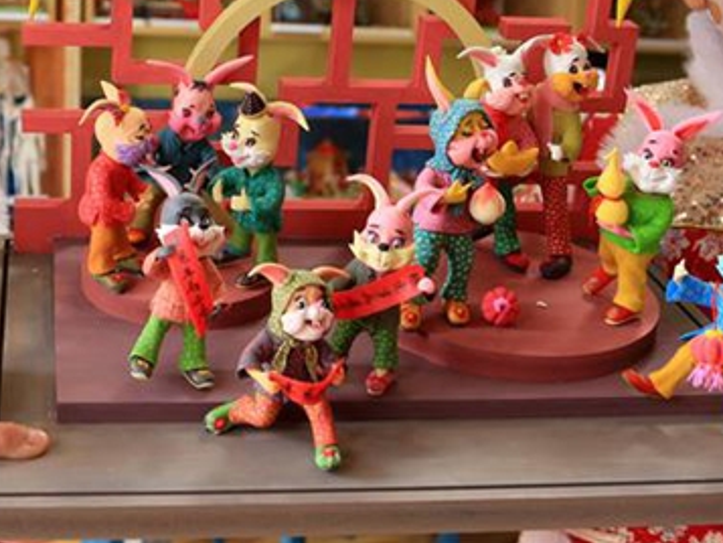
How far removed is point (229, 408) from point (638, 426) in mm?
260

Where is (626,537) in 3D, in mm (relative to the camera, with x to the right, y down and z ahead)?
(214, 215, 1075)

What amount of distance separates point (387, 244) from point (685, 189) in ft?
1.43

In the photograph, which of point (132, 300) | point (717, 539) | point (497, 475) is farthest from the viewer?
point (717, 539)

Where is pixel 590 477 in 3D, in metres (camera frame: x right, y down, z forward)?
(0.13, 0.12, 0.76)

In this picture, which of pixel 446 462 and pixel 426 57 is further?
pixel 426 57

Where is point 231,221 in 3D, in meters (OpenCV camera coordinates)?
(-0.10, -0.04, 0.94)

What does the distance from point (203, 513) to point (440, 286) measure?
0.29 metres

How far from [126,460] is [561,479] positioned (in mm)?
251

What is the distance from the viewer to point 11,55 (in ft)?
10.2

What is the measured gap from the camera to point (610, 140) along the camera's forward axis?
113 centimetres

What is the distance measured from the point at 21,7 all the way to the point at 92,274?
2216mm

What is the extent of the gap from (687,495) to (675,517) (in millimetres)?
15

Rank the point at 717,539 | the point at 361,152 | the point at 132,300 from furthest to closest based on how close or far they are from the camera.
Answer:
the point at 361,152 → the point at 717,539 → the point at 132,300

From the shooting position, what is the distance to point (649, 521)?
0.75 metres

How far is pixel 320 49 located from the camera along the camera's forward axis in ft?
10.7

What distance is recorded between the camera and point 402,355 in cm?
88

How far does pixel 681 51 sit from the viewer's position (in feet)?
12.3

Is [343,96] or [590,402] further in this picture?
[343,96]

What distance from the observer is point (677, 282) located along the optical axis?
2.85 ft

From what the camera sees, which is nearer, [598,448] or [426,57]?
[598,448]

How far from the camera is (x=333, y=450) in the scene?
29.3 inches

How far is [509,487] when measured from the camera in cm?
74
